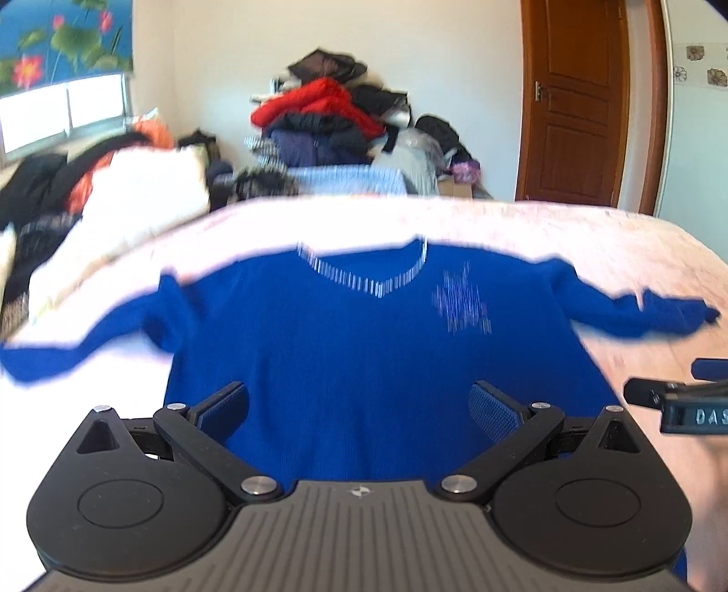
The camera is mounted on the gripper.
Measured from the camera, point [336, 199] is 71 centimetres away.
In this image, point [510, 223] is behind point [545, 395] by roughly 33 centimetres.
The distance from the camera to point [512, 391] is 26 centimetres.
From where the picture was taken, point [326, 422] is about 25 centimetres away.
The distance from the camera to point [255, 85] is 205 centimetres.
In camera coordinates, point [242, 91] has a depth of 209 centimetres.
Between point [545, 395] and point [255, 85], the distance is 261 centimetres.
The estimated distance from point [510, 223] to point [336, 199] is 36 centimetres.
